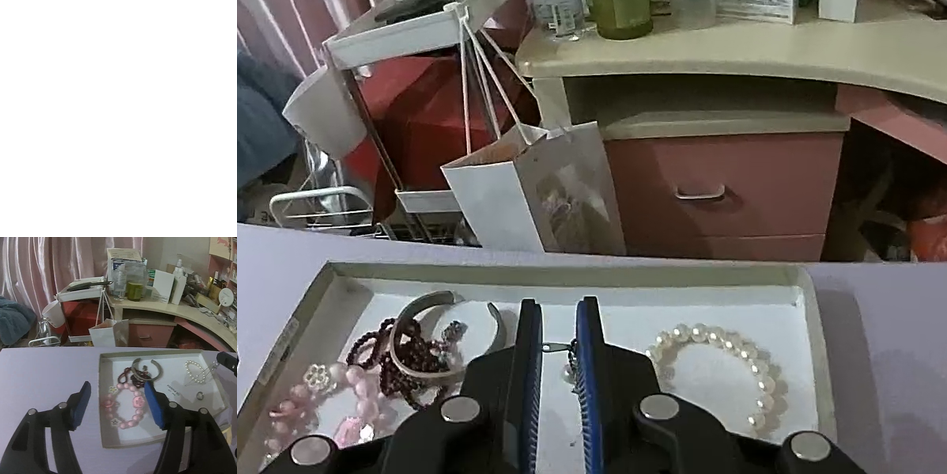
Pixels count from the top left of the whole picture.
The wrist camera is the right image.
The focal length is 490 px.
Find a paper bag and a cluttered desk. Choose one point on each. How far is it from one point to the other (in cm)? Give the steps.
Paper bag: pixel (537, 184), depth ~ 56.1 cm
Cluttered desk: pixel (798, 48), depth ~ 47.9 cm
Gap across the image ~ 32.6 cm
Depth gap = 56.1 - 47.9 = 8.2 cm
Total distance = sqrt(gap across the image**2 + depth gap**2) = sqrt(32.6**2 + 8.2**2) = 33.6 cm
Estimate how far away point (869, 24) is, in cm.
49.7
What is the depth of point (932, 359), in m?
0.183
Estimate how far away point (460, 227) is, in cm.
72.0
